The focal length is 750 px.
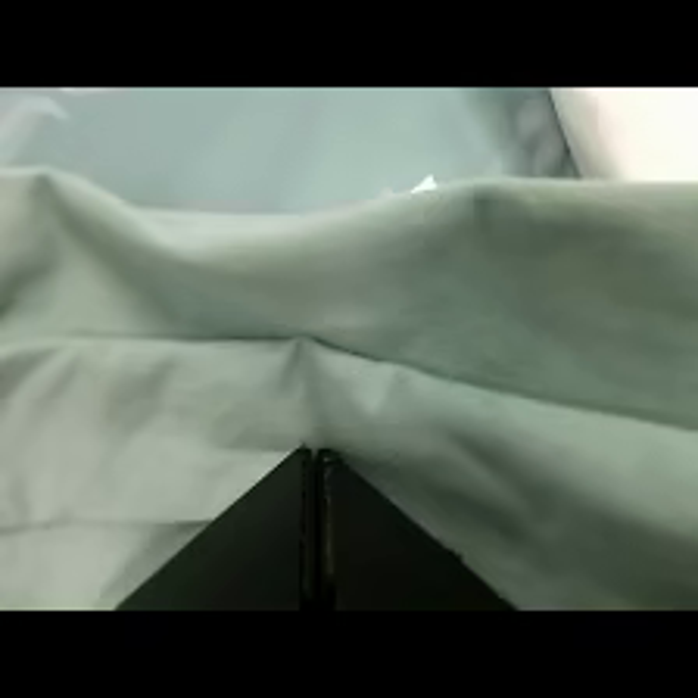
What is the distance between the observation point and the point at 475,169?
0.287 m
